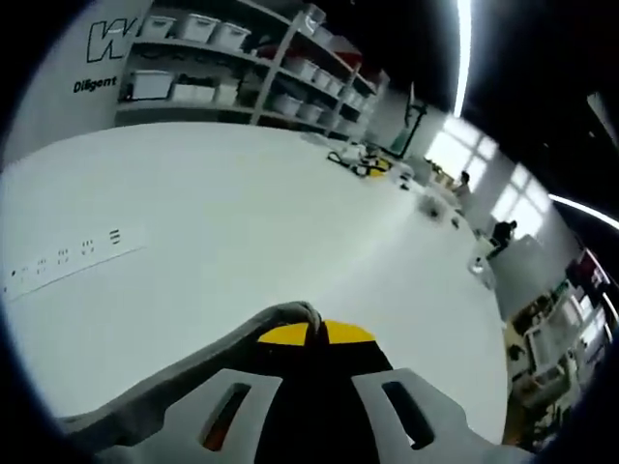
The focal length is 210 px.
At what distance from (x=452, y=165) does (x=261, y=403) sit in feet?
17.94

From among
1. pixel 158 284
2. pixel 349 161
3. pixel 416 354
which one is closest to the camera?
pixel 158 284

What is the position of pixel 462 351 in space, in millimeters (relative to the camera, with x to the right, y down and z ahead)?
(231, 186, 212)

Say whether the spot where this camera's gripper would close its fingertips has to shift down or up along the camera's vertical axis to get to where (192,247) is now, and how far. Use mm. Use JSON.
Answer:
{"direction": "up", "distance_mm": 32}

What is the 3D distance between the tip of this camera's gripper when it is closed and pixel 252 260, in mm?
124

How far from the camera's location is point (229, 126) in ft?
2.36

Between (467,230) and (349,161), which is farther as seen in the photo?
(467,230)

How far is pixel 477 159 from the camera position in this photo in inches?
140.96

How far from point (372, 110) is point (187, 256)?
5451 mm

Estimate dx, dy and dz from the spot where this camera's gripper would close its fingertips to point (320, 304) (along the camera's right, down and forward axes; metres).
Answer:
(0.011, 0.029, 0.090)

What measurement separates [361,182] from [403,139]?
1.28m

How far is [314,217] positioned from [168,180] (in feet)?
0.89

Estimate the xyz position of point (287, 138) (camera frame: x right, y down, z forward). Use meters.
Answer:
(-0.114, -0.415, 0.853)

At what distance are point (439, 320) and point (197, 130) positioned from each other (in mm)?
820

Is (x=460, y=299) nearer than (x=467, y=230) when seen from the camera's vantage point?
Yes

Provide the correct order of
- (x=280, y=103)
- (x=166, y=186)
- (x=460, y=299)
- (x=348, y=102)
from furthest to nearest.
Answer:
(x=348, y=102)
(x=280, y=103)
(x=460, y=299)
(x=166, y=186)

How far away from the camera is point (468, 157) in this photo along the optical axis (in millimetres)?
3706

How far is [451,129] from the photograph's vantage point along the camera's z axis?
3.78 meters

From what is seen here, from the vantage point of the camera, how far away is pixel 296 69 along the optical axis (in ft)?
6.50

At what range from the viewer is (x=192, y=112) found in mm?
1909

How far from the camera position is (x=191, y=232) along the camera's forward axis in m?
0.22

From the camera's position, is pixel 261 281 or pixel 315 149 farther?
pixel 315 149

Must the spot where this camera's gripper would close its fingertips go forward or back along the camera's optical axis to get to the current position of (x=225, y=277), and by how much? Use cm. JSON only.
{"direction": "forward", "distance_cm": 6.8}

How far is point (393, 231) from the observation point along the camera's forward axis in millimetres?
453

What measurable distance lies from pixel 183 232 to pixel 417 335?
1.059ft

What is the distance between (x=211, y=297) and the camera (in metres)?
0.17

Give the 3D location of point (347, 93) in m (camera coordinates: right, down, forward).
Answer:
(0.563, -2.250, 2.774)
